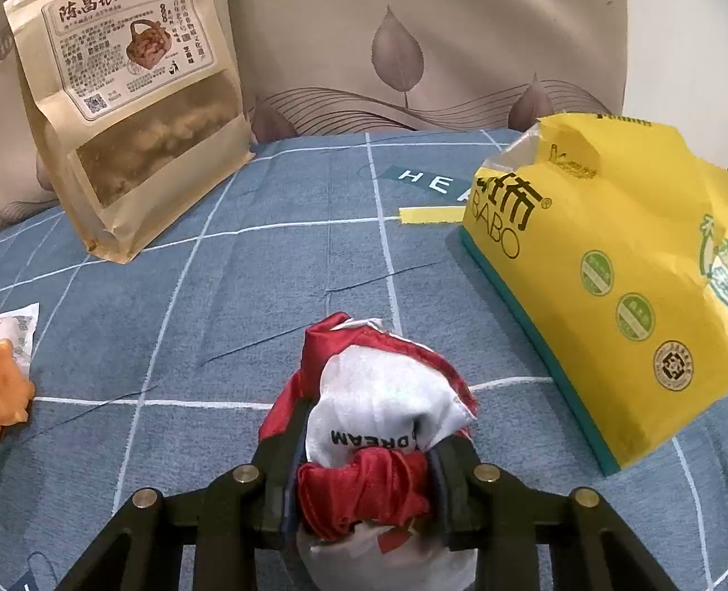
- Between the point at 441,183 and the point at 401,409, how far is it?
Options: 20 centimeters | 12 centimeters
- 20 centimeters
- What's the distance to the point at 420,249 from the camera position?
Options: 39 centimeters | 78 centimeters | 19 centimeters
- 19 centimeters
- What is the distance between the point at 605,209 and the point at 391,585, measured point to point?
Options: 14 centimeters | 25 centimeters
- 14 centimeters
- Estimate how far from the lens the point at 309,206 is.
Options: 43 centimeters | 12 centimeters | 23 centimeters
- 23 centimeters
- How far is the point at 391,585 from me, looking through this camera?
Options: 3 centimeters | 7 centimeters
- 7 centimeters
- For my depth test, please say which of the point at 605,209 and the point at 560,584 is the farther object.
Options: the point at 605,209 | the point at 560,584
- the point at 605,209
